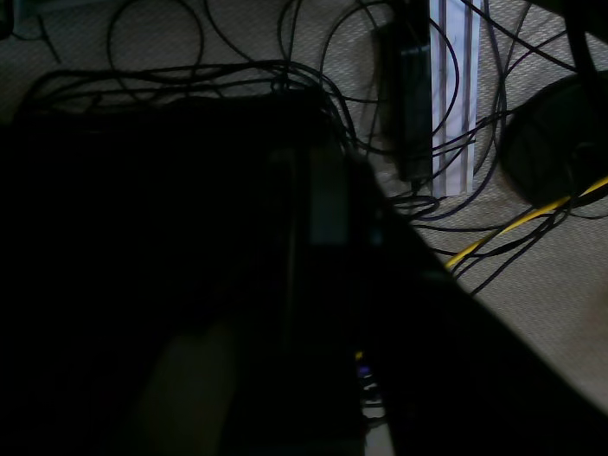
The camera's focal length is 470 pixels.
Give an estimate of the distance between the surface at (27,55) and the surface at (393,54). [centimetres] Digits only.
48.0
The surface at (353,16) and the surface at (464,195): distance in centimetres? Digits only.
33.5
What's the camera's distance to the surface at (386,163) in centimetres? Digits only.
69.2
